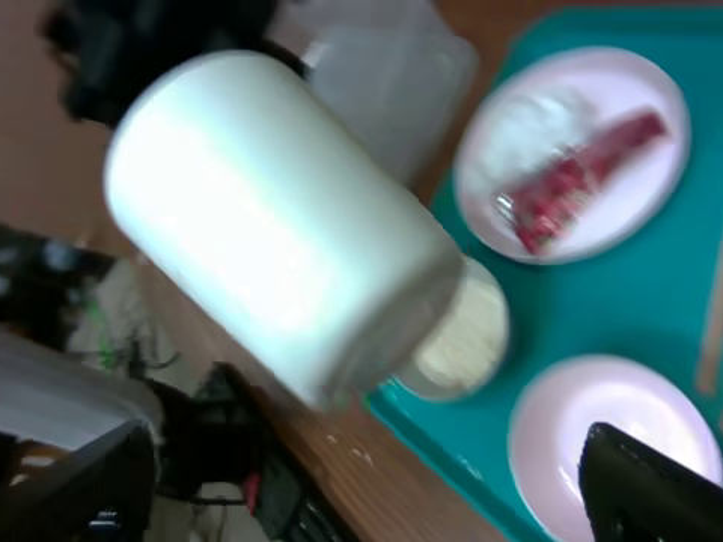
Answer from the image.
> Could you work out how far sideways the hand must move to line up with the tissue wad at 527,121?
right by 13.9 cm
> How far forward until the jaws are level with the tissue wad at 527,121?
37.0 cm
